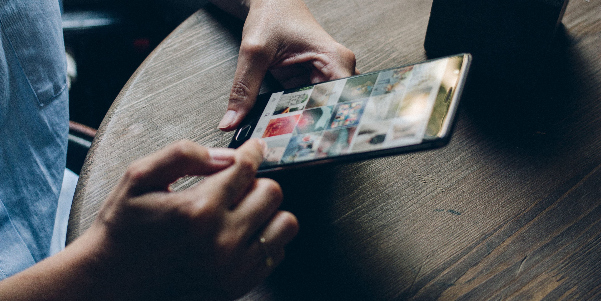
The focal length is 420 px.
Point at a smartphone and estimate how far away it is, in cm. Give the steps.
Location: (359, 115)
Edges: (231, 144), (461, 90)
Size in the image = √((461 - 231)² + (144 - 90)²) = 236 px
Real size ≈ 13.5 cm
Depth = focal length · real size / size in the image = 420 · 13.5 / 236 = 24.0 cm
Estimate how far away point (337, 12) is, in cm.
34.6
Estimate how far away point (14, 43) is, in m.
0.287
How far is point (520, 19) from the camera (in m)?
0.250
